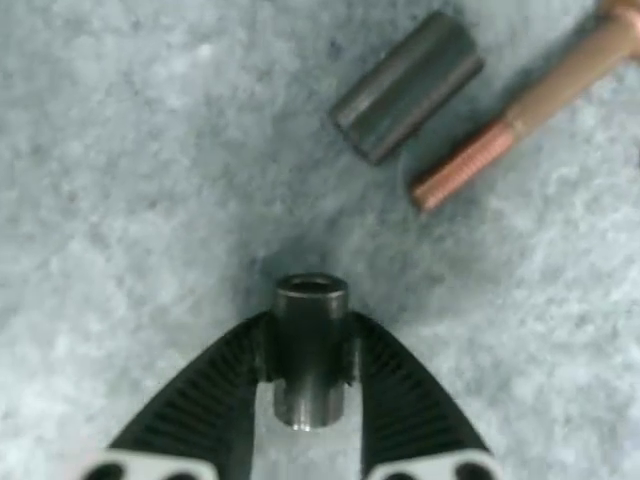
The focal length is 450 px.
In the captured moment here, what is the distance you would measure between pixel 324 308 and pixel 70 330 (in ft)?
0.227

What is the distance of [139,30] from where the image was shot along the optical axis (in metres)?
0.109

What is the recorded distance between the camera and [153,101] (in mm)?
112

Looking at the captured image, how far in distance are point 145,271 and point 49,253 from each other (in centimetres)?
2.4

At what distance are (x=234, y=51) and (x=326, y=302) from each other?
65mm

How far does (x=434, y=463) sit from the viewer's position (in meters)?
0.076

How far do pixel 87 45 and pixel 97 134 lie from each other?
0.83 inches

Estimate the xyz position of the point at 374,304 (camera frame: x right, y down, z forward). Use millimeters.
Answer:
(11, 18, 124)

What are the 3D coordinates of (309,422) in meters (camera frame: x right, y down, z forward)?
(-0.006, 0.044, 0.109)

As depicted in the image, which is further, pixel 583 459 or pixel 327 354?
pixel 583 459

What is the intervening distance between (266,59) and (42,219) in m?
0.070

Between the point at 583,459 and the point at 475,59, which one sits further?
the point at 583,459

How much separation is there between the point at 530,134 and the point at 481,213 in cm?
2.3

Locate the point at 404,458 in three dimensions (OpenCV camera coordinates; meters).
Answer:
(0.013, 0.038, 0.079)

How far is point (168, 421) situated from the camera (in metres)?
0.083

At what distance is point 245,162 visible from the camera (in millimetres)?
115

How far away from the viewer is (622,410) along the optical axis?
0.433 feet

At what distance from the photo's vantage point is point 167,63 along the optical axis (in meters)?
0.111

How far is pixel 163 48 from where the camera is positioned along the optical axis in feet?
0.361

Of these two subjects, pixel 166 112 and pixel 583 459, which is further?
pixel 583 459

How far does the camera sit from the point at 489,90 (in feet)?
0.378
